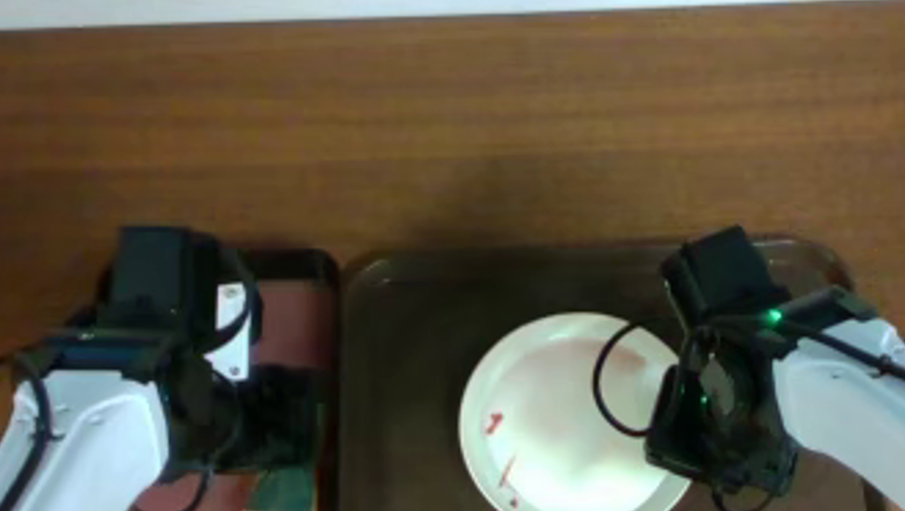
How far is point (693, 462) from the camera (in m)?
0.836
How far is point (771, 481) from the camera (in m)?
0.839
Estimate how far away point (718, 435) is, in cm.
79.7
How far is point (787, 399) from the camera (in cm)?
65.4
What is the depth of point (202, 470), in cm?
80.4
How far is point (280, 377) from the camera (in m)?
0.808
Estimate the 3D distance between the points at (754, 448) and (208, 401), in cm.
33.7
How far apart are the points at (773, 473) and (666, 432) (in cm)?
7.7
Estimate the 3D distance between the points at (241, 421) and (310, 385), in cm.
6.7
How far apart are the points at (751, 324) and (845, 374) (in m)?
0.080
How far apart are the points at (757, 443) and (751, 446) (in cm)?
0.7
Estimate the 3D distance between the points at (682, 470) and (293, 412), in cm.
26.2
